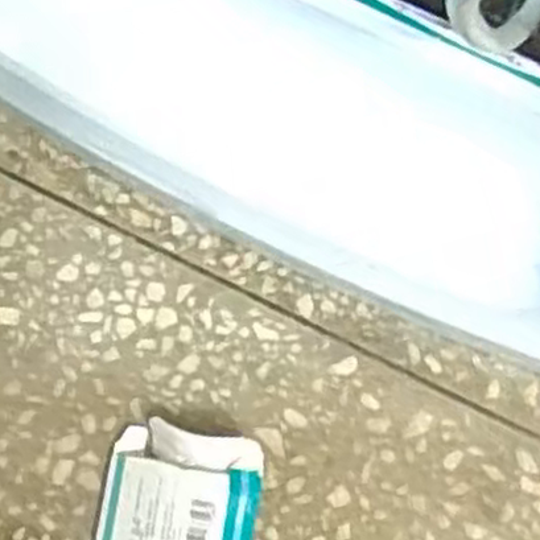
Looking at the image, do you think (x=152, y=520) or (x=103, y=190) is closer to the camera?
(x=152, y=520)

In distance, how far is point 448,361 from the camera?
0.500m

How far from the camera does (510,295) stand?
1.478 ft

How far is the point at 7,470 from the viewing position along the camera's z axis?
0.485 meters

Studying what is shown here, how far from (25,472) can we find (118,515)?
2.20 inches

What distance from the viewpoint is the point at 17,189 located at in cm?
51.2

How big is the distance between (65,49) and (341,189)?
0.153 m

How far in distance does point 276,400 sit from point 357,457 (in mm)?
50

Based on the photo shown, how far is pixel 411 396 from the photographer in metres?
0.497

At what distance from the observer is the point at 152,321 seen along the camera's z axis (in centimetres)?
50.0

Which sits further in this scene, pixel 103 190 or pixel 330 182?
pixel 103 190

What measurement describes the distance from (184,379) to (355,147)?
15.3 centimetres

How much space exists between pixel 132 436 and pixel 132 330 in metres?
0.055

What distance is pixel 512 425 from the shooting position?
49.6 centimetres

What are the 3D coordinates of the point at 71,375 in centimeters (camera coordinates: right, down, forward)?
(-10.4, 5.5, 49.3)

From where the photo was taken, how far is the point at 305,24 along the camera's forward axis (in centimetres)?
41.8

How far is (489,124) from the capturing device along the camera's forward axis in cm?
42.2

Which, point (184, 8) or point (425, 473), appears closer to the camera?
point (184, 8)

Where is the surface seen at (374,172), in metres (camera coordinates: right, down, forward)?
(0.050, -0.047, 0.447)

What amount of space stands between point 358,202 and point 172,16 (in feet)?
0.415

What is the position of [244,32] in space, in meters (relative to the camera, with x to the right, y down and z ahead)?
(-0.012, -0.110, 0.427)
